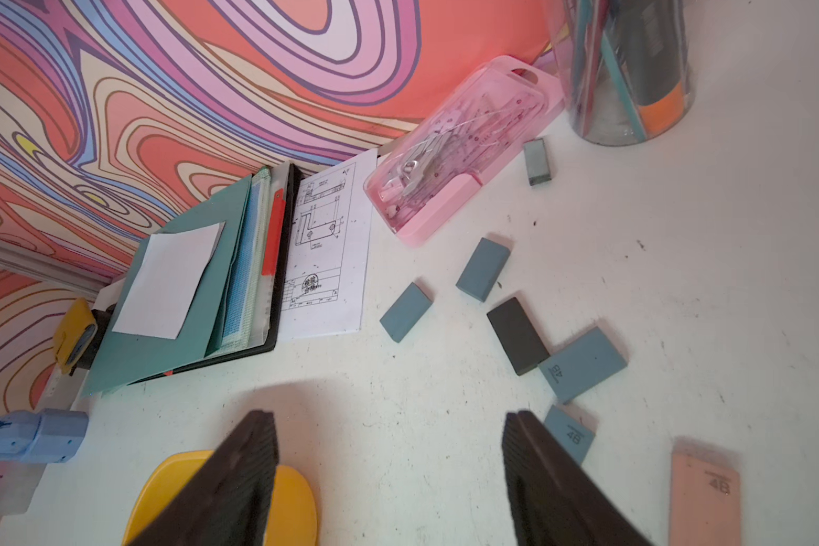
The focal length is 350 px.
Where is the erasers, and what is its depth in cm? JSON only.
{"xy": [481, 269], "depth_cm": 29.1}
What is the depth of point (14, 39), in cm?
35.8
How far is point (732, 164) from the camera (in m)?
0.24
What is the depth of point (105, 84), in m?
0.40
